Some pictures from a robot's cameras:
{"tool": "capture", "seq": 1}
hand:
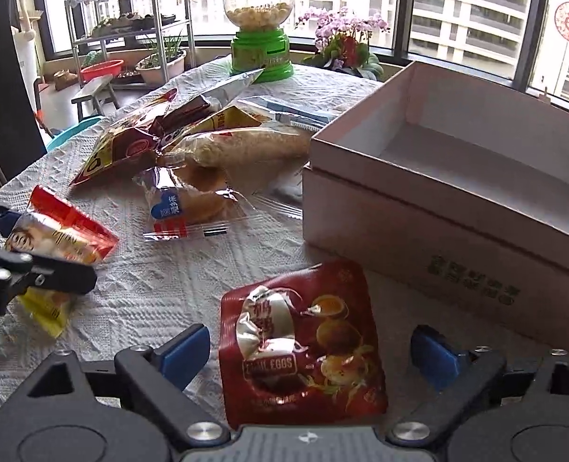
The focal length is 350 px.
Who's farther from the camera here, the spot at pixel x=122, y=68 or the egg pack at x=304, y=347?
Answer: Farther: the spot at pixel x=122, y=68
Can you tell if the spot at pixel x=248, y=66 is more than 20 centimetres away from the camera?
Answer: yes
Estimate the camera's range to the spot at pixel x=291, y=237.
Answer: Somewhere near 21.8 centimetres.
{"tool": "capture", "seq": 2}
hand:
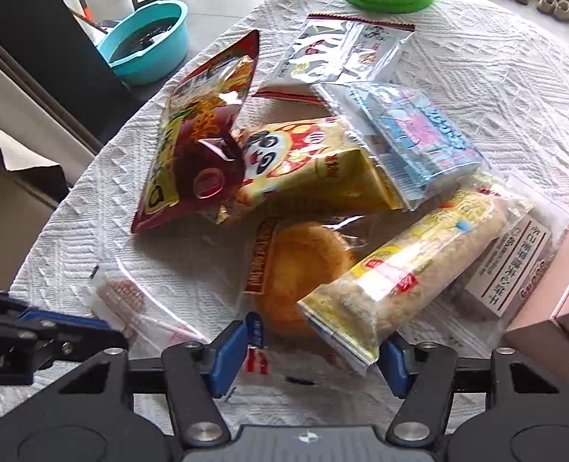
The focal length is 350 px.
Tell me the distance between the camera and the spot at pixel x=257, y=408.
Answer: Estimated at 15.5 centimetres.
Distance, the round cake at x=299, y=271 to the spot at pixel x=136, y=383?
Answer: About 7.9 centimetres.
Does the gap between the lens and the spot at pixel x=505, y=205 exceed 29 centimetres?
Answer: no
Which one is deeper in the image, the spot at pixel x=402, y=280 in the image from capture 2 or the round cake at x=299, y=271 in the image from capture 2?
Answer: The round cake at x=299, y=271 in the image from capture 2 is further away.
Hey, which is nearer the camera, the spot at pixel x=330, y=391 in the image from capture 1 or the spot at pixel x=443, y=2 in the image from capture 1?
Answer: I'd say the spot at pixel x=330, y=391 in the image from capture 1.
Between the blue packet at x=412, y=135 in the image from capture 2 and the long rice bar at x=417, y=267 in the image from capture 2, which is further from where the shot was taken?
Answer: It's the blue packet.
